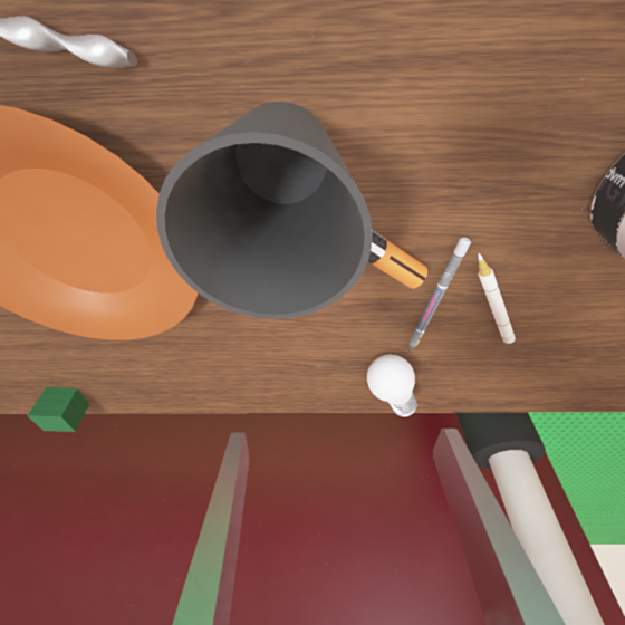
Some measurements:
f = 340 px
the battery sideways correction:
0.048 m to the right
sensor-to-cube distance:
0.348 m
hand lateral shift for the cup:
0.035 m to the left
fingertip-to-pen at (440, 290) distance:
0.170 m
